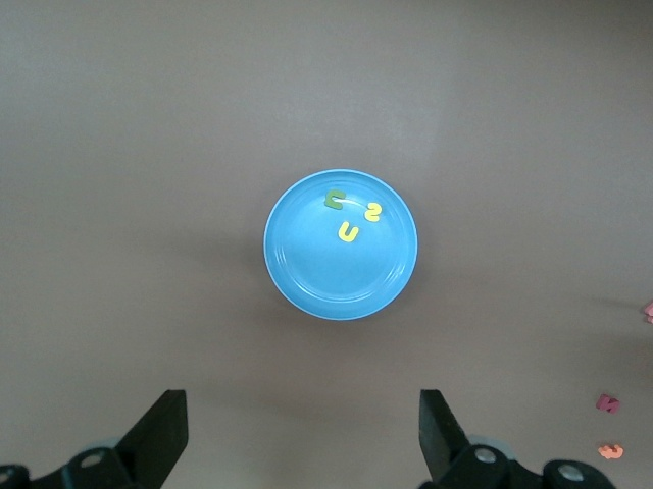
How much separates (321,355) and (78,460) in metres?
0.474

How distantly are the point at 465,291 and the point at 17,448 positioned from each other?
705 mm

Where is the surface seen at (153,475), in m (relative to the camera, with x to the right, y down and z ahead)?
(-0.055, 0.071, 0.122)

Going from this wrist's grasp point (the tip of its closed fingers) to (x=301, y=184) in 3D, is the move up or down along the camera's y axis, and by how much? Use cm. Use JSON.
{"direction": "up", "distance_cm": 14.3}

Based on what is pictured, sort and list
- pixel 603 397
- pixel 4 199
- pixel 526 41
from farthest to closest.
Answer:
1. pixel 603 397
2. pixel 4 199
3. pixel 526 41

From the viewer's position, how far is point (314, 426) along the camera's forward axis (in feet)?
1.916

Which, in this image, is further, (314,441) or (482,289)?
(314,441)

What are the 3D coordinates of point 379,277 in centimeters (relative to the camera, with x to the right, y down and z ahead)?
(6.6, 3.8, 53.2)

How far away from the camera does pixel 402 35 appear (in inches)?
19.15

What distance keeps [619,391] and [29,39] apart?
929 mm

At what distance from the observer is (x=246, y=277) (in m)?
0.545

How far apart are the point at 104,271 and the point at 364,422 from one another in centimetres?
43.0

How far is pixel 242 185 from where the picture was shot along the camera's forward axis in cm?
52.2

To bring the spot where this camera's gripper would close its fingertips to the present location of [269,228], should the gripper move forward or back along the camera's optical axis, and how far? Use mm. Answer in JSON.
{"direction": "forward", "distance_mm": 347}

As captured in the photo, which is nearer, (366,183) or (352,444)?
(366,183)

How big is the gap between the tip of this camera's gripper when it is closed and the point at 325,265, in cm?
37.0

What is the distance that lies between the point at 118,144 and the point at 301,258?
282 millimetres

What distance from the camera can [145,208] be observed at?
1.736 ft

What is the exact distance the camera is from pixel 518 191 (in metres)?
0.518

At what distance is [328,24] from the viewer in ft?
1.592

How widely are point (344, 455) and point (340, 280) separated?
0.275 metres

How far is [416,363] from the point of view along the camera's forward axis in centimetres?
56.4

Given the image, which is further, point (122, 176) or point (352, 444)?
point (352, 444)

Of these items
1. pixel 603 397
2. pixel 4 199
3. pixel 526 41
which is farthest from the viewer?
pixel 603 397

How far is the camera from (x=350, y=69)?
1.621 ft

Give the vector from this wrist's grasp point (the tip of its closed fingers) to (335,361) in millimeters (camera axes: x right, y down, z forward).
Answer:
(18, 98, 401)

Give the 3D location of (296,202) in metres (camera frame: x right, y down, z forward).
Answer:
(-0.043, -0.061, 0.513)
